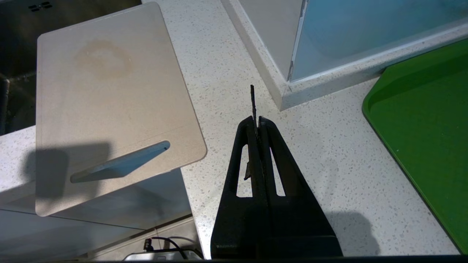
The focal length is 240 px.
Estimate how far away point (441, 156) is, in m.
0.33
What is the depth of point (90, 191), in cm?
33.1
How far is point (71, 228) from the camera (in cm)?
63.7
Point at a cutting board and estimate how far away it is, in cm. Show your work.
Pixel: (109, 102)
Edges: (35, 128), (183, 78)
Apparent size = √((183 − 35)² + (128 − 78)²) = 156 px
Actual size ≈ 24.8 cm
Depth = focal length × actual size / apparent size = 240 × 24.8 / 156 = 38.2 cm
